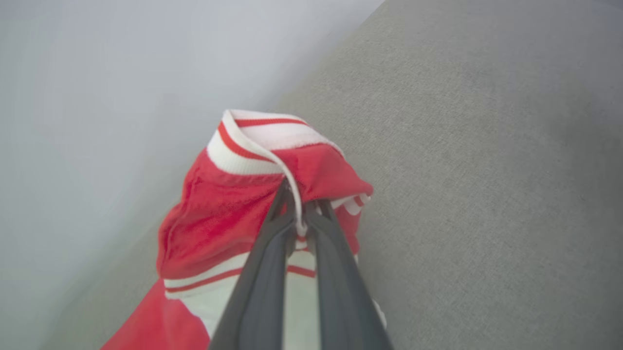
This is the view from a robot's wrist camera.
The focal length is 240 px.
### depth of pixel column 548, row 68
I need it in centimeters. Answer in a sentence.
From where the picture was taken, pixel column 548, row 68 is about 32 cm away.

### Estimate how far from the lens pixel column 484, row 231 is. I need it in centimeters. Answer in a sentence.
The depth of pixel column 484, row 231 is 24 cm.

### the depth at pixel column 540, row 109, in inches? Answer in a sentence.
The estimated depth of pixel column 540, row 109 from the camera is 11 in.

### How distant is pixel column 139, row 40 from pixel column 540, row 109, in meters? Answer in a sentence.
The estimated distance from pixel column 139, row 40 to pixel column 540, row 109 is 0.56 m.

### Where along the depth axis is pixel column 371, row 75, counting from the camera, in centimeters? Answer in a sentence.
From the lens, pixel column 371, row 75 is about 37 cm away.

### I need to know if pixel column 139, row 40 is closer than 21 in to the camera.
yes

